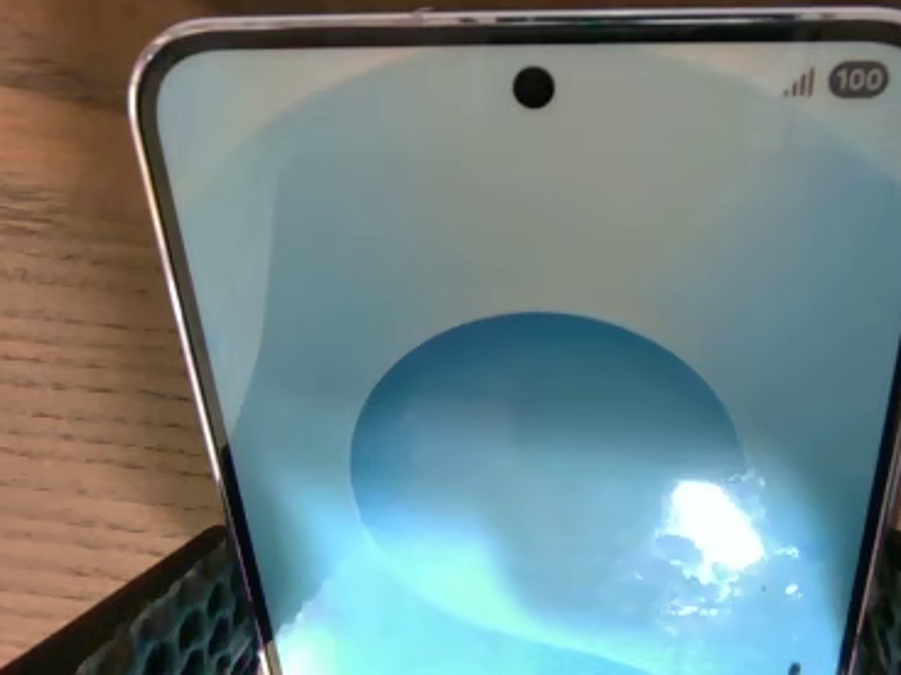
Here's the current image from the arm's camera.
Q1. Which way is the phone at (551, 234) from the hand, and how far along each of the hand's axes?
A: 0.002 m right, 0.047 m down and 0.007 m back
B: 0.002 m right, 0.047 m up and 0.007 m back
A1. B

